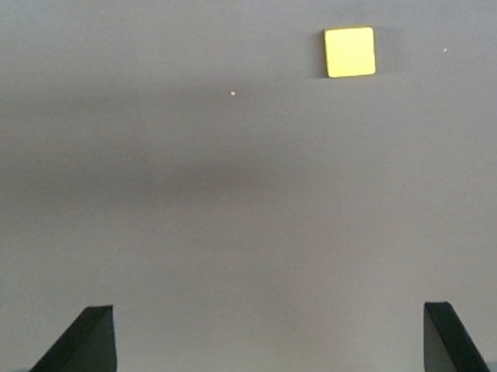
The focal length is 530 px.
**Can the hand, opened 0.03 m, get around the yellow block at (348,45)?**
no

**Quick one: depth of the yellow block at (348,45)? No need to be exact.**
about 0.56 m

